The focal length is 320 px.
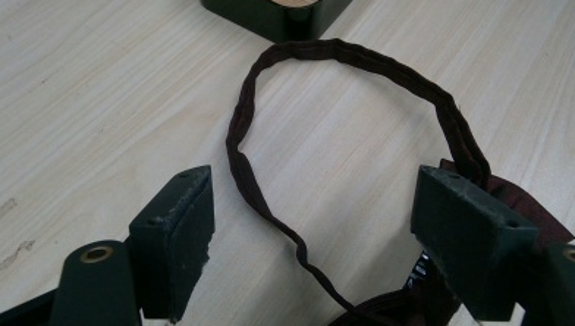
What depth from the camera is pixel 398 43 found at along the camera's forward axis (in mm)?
204

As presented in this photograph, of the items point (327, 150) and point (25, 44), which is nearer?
point (327, 150)

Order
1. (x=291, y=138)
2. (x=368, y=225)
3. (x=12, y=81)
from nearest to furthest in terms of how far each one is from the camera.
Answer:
(x=368, y=225), (x=291, y=138), (x=12, y=81)

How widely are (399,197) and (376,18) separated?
0.417 ft

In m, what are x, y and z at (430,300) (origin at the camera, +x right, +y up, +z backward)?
(0.050, -0.048, -0.110)

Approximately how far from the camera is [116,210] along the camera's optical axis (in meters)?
0.16

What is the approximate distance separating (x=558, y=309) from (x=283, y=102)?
0.499 feet

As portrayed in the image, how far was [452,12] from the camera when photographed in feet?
0.71

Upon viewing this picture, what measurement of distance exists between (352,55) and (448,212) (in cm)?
13.4

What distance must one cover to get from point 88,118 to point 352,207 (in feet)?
0.51

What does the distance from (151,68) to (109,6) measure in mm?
71

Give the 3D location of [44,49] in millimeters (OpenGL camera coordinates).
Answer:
(-159, 75, -208)

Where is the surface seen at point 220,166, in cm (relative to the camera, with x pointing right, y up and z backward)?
(-3.5, -0.2, -16.7)

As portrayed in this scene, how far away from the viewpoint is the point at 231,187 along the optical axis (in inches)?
6.39

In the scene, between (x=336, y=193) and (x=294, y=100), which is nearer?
(x=336, y=193)

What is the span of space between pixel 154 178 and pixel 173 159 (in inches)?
0.55

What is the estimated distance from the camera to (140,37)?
210mm

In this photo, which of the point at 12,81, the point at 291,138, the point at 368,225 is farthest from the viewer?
the point at 12,81

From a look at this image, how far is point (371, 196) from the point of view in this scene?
159 mm

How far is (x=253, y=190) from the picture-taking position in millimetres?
159

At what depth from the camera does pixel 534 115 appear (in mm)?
179

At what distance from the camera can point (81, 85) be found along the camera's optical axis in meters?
0.19

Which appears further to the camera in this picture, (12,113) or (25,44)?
(25,44)
